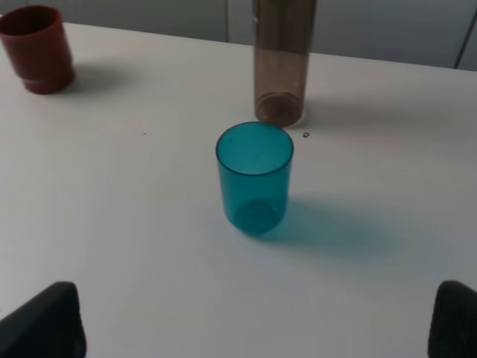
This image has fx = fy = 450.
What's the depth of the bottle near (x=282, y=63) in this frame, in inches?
20 in.
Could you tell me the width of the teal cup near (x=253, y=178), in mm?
61 mm.
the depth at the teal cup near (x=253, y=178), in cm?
38 cm.
